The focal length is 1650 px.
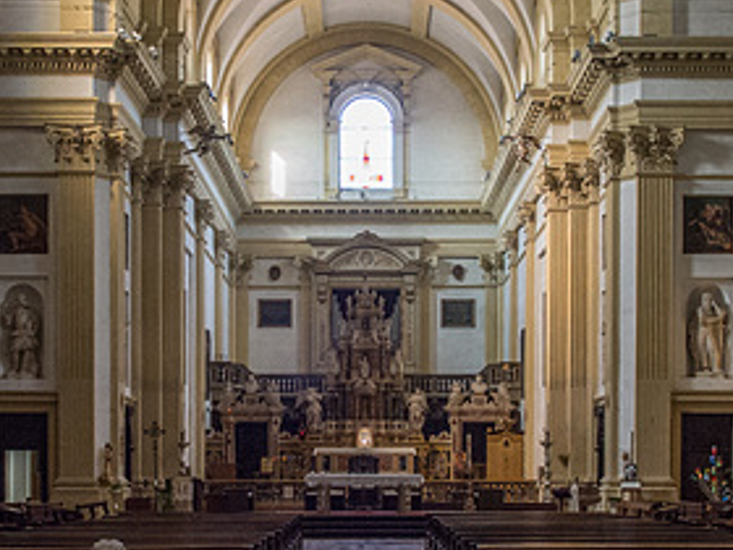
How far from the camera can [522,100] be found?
37676 mm

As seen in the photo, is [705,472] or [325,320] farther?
[325,320]

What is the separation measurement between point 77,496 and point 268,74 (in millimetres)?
28054

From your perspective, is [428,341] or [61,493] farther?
[428,341]

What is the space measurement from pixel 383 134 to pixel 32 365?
27.8 meters

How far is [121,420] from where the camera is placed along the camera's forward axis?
1137 inches

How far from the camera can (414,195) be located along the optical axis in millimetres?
53265

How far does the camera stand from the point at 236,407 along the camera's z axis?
4486cm

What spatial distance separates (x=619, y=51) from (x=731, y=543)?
13619 millimetres

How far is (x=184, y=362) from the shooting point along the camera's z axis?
114 feet

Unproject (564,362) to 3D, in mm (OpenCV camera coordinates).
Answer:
(4010, 1775, 33745)

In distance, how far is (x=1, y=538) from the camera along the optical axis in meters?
17.2

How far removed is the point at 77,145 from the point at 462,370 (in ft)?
87.5

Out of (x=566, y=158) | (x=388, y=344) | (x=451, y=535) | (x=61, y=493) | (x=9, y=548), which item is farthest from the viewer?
(x=388, y=344)

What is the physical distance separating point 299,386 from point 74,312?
76.9 ft

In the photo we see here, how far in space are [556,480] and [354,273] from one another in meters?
19.0

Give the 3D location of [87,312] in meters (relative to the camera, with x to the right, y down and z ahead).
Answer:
(-4.50, 0.61, 26.61)

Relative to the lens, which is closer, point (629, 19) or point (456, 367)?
point (629, 19)

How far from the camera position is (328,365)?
48.3 metres

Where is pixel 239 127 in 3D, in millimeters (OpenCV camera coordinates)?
(-3992, -4649, 51727)

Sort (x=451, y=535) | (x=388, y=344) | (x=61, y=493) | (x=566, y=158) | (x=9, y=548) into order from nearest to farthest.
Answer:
1. (x=9, y=548)
2. (x=451, y=535)
3. (x=61, y=493)
4. (x=566, y=158)
5. (x=388, y=344)

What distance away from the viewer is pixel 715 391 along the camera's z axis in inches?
1084

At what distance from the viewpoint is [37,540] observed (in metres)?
16.3
